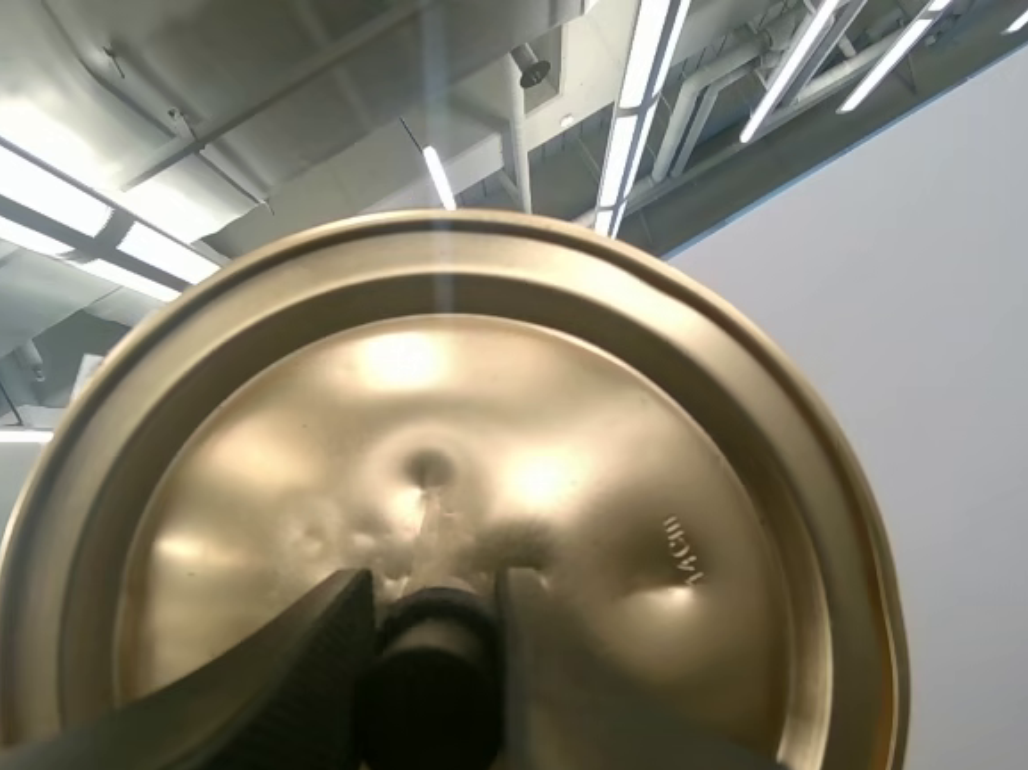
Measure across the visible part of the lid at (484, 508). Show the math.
Real span ~ 16.2 cm
Opposite edges: (45, 456), (887, 557)
Span in pixels = sqrt((887 - 45)**2 + (557 - 456)**2) = 848 px
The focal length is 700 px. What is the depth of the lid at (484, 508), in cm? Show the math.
Distance = focal length * real span / span in pixels = 700 * 16.2 / 848 = 13.4 cm
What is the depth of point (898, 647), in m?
0.129
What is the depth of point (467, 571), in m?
0.136
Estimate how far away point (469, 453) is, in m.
0.138
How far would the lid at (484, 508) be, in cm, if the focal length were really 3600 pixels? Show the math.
Distance = focal length * real span / span in pixels = 3600 * 16.2 / 848 = 68.8 cm
